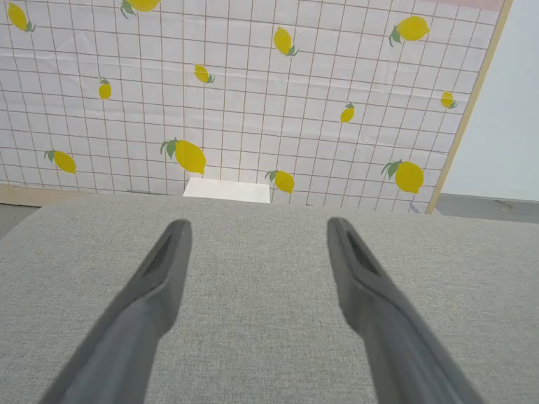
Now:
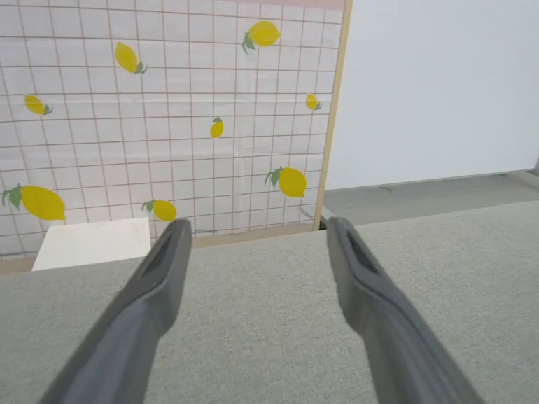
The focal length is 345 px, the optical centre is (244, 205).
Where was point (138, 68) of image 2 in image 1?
[290, 51]
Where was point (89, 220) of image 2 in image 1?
[221, 177]
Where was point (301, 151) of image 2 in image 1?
[425, 148]
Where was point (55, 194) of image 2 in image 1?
[200, 151]
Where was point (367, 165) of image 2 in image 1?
[492, 175]
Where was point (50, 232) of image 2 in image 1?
[190, 182]
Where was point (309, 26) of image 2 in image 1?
[460, 25]
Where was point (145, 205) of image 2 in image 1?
[269, 174]
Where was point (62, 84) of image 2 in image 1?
[226, 59]
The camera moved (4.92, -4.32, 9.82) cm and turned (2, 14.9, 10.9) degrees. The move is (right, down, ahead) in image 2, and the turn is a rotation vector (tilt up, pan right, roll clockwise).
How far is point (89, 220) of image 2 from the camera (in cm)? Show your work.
Match in image 1: (221, 177)
Lens distortion: small
Without the rotation = (221, 177) rotated by (-2, -14.9, -10.9) degrees = (124, 202)
Parallax in x = 124 - 89 = 35 px
Pixels from centre = 124 - 244 = -120 px
Depth = (focal length * move right - pixels from centre * move ahead) / parallax = (345 * 4.92 - (-120) * 9.82) / 35 = (1697.4 - (-1178.4)) / 35 = 2875.8 / 35 = 82.2 cm
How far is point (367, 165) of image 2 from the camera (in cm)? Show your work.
Match in image 1: (492, 175)
Lens distortion: small
Without the rotation = (492, 175) rotated by (-2, -14.9, -10.9) degrees = (368, 158)
Parallax in y = 158 - 165 = -7 px, too small to triangulate
Depth by eye: about 121.3 cm
